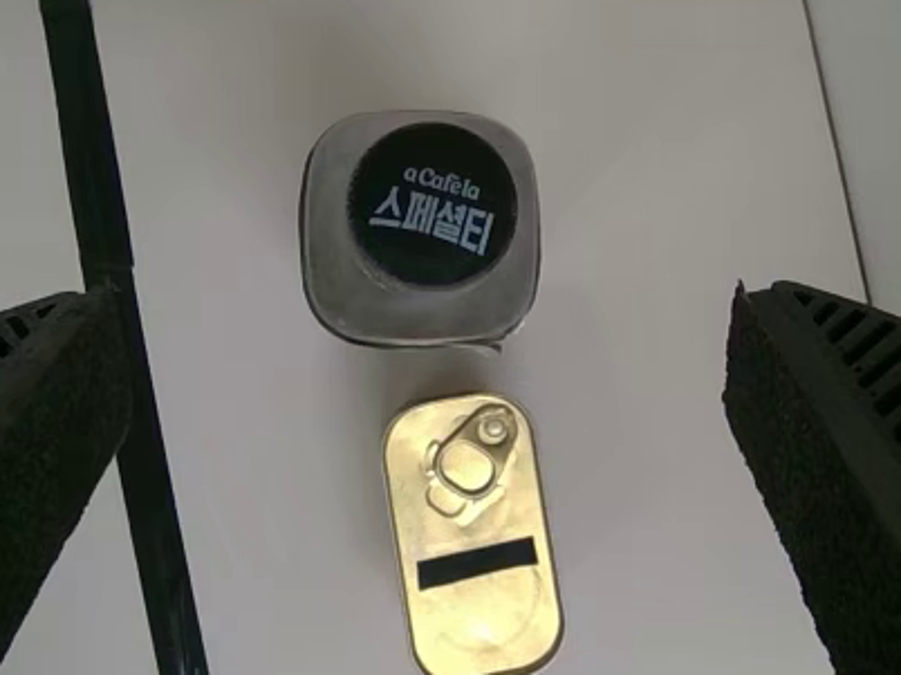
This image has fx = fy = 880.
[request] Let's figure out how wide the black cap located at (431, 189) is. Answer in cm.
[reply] 3.7 centimetres
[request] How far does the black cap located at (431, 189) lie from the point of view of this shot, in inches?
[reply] 7.8 inches
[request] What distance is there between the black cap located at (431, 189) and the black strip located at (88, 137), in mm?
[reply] 212 millimetres
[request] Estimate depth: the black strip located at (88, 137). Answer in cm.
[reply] 34.8 centimetres
